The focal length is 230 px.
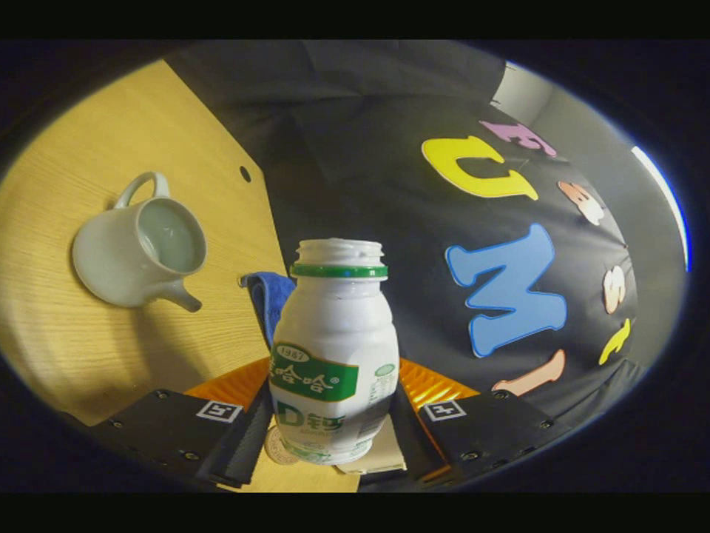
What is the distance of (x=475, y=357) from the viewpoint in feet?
1.543

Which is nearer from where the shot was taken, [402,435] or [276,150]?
[402,435]

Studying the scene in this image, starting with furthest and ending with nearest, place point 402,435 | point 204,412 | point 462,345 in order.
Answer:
point 462,345
point 402,435
point 204,412

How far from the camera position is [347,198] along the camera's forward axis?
1.791ft

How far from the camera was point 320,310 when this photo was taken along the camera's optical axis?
83mm

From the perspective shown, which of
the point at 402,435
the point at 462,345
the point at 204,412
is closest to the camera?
the point at 204,412

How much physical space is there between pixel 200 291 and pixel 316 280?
0.645ft

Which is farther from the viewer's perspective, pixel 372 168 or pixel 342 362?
pixel 372 168

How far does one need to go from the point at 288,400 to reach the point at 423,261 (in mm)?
476

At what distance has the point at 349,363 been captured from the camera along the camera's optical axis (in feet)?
0.257

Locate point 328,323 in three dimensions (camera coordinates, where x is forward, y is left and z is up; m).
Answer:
(0.082, 0.010, -0.024)

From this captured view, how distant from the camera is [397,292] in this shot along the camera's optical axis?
1.639 feet

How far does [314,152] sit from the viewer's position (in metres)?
0.570

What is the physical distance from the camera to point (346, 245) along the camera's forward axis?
0.089m

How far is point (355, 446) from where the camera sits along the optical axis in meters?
0.086

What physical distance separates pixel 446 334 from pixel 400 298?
0.514ft

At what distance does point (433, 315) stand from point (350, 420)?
449mm

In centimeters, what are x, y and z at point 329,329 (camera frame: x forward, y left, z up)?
(8.1, 0.9, -2.7)

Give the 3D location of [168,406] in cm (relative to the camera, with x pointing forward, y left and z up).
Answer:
(4.4, 7.0, -6.2)

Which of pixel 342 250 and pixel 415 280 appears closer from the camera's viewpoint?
pixel 342 250

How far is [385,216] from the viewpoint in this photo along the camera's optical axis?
0.533 meters

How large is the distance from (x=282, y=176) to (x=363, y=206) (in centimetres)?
25.6

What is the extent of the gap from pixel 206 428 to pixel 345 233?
0.509 meters
